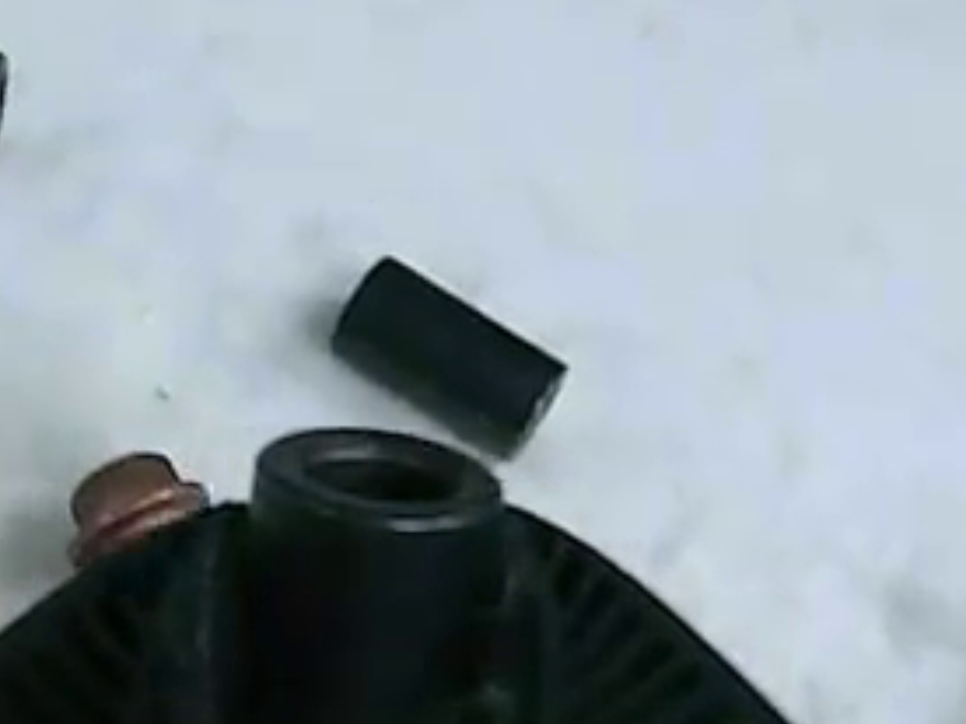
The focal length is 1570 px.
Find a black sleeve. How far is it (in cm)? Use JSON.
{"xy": [362, 701], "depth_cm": 11.9}
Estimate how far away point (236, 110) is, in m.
0.281
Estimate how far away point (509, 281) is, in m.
0.269
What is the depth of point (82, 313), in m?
0.245
